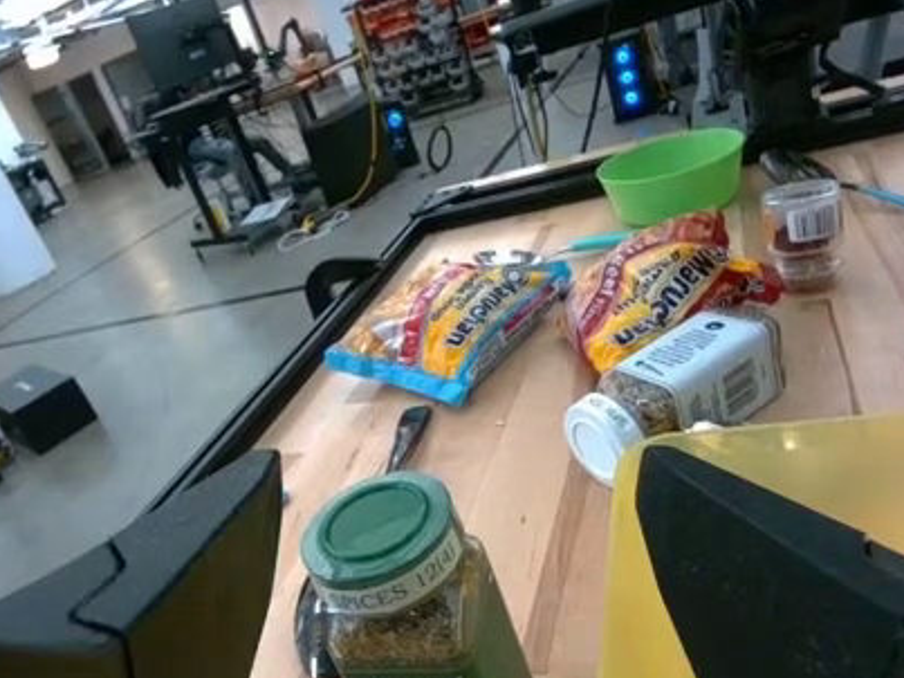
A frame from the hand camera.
offset fingertips→the green-lidded jar at pixel (425,647), gripper frame, all three axes
Answer:
left 0.1 inches, down 3.6 inches, forward 2.6 inches
Question for the scene: gripper goes 5.3 inches ahead in its facing direction — is the spice jar at pixel (705,376) still beyond it? (yes/no)
Answer:
yes
how far in front of the tool tip is the packet at pixel (449,322), along the approach
Answer:
13.7 inches
